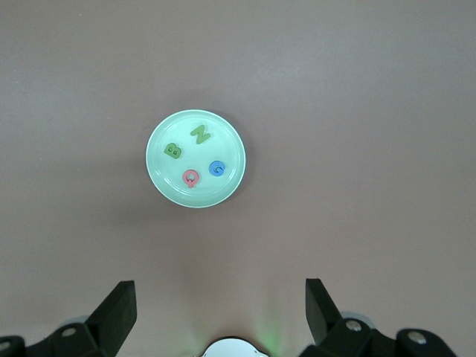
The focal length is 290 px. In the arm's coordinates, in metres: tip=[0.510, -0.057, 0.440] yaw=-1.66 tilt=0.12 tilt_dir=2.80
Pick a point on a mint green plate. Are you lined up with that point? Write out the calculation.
Mint green plate: at (195, 158)
Going straight down, the gripper lands at: (238, 159)
Gap right in the picture ≈ -0.088 m
Gap up in the picture ≈ 0.002 m
Picture right, in the arm's axes = (cos(yaw), sin(yaw)) = (cos(-1.66), sin(-1.66)) = (-0.089, -0.996)
Picture up, in the arm's axes = (-sin(yaw), cos(yaw)) = (0.996, -0.089)
Move = gap right × picture right + gap up × picture up = -0.088 × (-0.089, -0.996) + 0.002 × (0.996, -0.089) = (0.010, 0.087) m
Goal = tip + move = (0.510, -0.057) + (0.010, 0.087) = (0.520, 0.030) m
Distance to move = √(0.010² + 0.087²) = 0.088 m
Lined up (within 0.02 m)? 0.088 ≥ 0.02, so no
